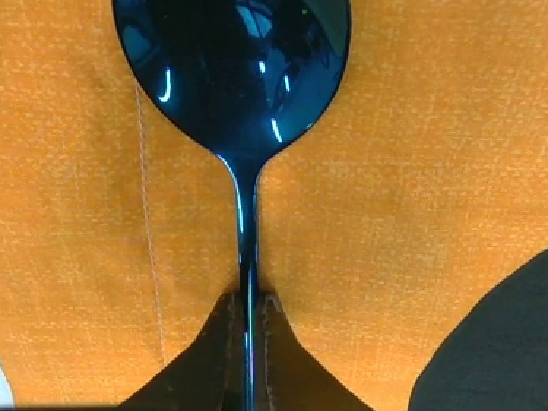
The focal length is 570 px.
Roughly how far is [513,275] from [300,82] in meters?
0.071

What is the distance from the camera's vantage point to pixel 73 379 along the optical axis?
16.2 cm

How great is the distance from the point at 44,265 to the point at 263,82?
0.073 metres

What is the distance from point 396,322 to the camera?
146 mm

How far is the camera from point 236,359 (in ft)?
0.326

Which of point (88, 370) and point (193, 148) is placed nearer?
point (193, 148)

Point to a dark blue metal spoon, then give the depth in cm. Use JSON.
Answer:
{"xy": [231, 24], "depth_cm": 10.3}

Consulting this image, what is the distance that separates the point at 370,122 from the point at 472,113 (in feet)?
0.065

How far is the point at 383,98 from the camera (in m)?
0.114

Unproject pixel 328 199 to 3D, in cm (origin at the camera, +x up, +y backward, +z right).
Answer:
(0.1, -12.7, 1.2)

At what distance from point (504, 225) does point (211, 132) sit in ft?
0.224

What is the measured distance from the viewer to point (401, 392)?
0.161 meters

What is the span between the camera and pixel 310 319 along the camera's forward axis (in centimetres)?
14.7

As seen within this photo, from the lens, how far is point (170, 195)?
12.7 cm

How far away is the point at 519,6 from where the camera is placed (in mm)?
104

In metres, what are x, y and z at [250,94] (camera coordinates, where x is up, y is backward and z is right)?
(0.021, -0.111, -0.005)

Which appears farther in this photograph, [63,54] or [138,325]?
[138,325]

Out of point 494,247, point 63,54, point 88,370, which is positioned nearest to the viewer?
point 63,54
